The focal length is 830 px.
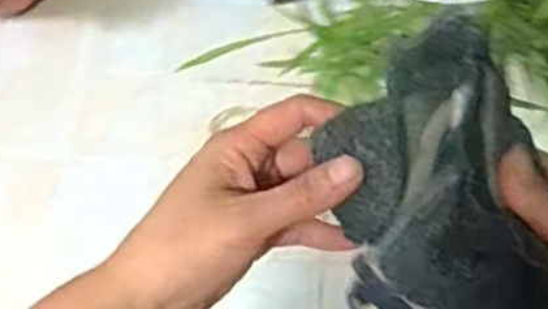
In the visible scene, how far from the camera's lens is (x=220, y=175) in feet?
1.299

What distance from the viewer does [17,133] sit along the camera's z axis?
1.616 meters

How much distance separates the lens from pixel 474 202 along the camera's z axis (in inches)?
13.80

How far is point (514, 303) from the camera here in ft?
1.142

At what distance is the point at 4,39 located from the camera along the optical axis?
1.563 m

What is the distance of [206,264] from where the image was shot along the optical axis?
38.8cm

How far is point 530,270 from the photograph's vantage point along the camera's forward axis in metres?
0.343

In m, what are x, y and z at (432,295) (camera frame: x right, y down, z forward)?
(0.071, 0.062, 0.367)

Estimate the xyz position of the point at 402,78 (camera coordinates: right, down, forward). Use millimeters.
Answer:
(58, -34, 369)

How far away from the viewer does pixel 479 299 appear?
14.02 inches

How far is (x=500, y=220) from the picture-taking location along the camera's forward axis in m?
0.347

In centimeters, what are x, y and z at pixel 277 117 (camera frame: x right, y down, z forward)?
(0.3, -1.8, 41.6)
